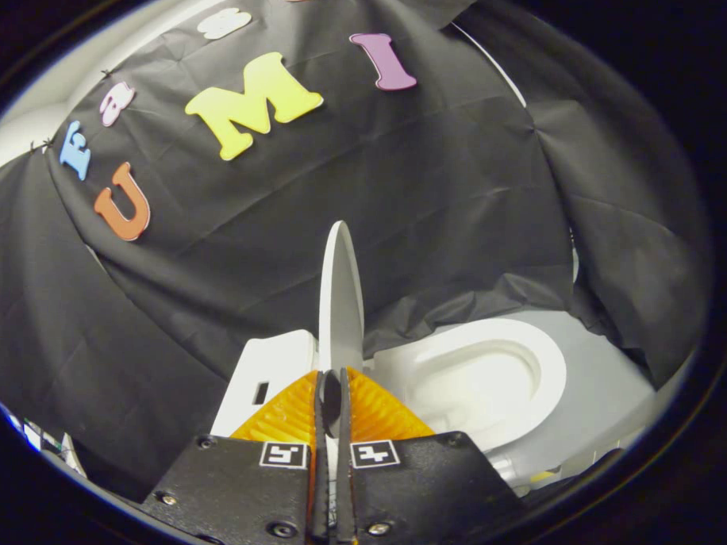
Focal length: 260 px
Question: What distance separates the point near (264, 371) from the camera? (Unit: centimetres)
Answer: 47.4 cm.

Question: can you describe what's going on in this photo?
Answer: a black gripper with orange fingers is holding a thin white plate-like disc upright. behind it are a white toilet-like fixture and a black cloth backdrop with colourful letters stuck on it. the view is rounded and dark at the corners, like a fisheye lens.

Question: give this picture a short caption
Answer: robot gripper at work by a black backdrop

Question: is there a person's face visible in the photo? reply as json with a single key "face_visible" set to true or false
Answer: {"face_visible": false}

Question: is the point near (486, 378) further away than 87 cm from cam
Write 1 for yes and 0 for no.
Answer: 0

